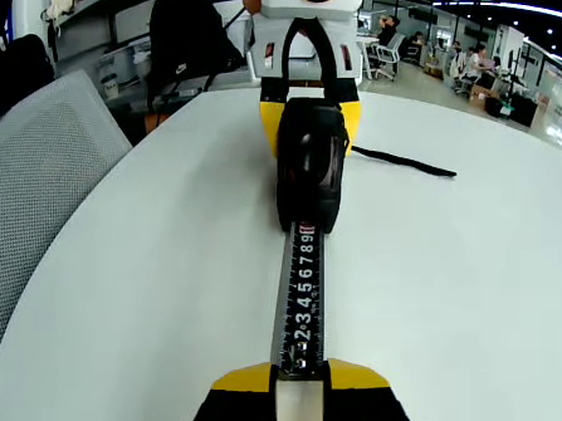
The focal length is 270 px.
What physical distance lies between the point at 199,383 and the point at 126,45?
1.60 meters

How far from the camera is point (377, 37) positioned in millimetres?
3773

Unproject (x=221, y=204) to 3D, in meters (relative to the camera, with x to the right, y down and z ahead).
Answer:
(-0.051, -0.006, 0.227)

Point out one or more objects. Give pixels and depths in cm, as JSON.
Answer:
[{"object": "tape measure", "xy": [312, 180], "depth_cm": 16.4}, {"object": "blade", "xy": [302, 298], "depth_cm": 14.0}]

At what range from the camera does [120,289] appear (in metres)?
0.16

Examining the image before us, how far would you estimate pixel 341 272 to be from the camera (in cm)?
16.9

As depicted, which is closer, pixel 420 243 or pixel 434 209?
pixel 420 243

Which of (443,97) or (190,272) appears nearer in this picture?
(190,272)

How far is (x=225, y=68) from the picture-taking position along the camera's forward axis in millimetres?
963

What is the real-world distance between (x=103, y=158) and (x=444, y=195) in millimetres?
423

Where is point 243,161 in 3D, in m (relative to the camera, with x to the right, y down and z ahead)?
(-0.041, -0.053, 0.281)

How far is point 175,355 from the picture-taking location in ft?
0.42

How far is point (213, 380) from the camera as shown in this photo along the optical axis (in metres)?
0.12

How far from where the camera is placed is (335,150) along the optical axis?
0.16 metres

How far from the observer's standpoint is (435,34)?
164.78 inches

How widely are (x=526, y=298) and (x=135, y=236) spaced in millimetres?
327

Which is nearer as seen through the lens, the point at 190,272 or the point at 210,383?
the point at 210,383

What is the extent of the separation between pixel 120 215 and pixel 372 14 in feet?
18.46
